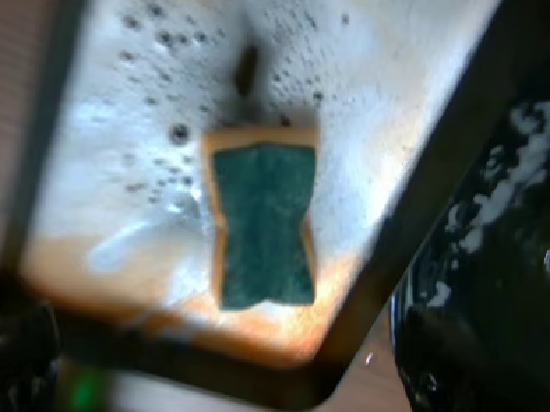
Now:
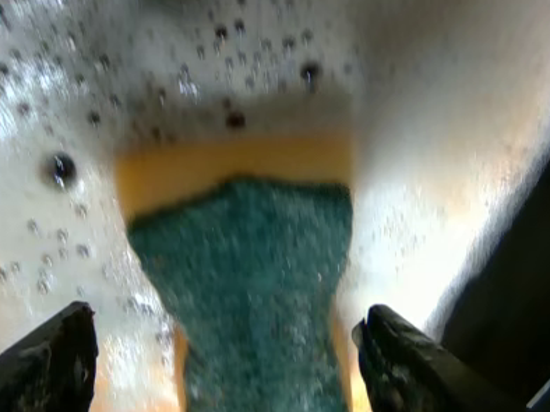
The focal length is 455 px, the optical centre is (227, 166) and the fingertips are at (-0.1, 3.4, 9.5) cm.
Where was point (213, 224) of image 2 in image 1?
[249, 163]
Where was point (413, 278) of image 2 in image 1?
[356, 215]
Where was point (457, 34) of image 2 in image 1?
[382, 84]
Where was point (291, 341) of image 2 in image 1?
[281, 238]
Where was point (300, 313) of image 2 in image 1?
[287, 220]
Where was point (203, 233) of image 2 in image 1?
[243, 167]
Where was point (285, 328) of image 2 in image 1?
[279, 229]
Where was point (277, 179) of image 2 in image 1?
[282, 143]
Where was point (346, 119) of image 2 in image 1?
[331, 122]
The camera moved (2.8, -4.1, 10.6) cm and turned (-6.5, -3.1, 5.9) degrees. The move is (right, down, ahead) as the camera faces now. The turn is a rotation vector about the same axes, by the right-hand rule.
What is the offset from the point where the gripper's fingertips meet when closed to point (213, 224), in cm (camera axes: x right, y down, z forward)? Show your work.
Same point in image 1: (249, 163)
Lens distortion: small
Without the rotation = (249, 163) rotated by (6.5, 3.1, -5.9) degrees = (271, 108)
Shift in y = 108 - 224 = -116 px
Pixels from centre = 108 - 166 = -58 px
Depth = (focal length * move down - pixels from centre * move ahead) / shift = (455 * (-4.1) - (-58) * 10.6) / (-116) = (-1865.5 - (-614.8)) / (-116) = -1250.7 / (-116) = 10.8 cm
Right of the camera = (x - centre x) * depth / focal length = (213 - 227) * 10.8 / 455 = -0.3 cm
Down from the camera = (y - centre y) * depth / focal length = (224 - 166) * 10.8 / 455 = 1.4 cm
From the fingertips = (right, down, depth) - fingertips = (-0.3, 1.4, 10.8) - (-0.1, 3.4, 9.5) = (-0.2, -2.0, 1.3) cm
Would closing now pinch that exact spot? no
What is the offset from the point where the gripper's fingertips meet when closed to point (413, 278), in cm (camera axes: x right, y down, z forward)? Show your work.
Same point in image 1: (356, 215)
Lens distortion: small
Without the rotation = (356, 215) rotated by (6.5, 3.1, -5.9) degrees = (384, 149)
Shift in y = 149 - 278 = -129 px
Pixels from centre = 149 - 166 = -17 px
Depth = (focal length * move down - pixels from centre * move ahead) / shift = (455 * (-4.1) - (-17) * 10.6) / (-129) = (-1865.5 - (-180.2)) / (-129) = -1685.3 / (-129) = 13.1 cm
Right of the camera = (x - centre x) * depth / focal length = (413 - 227) * 13.1 / 455 = 5.4 cm
Down from the camera = (y - centre y) * depth / focal length = (278 - 166) * 13.1 / 455 = 3.2 cm
From the fingertips = (right, down, depth) - fingertips = (5.4, 3.2, 13.1) - (-0.1, 3.4, 9.5) = (5.5, -0.2, 3.6) cm
Would closing now pinch that exact spot? no
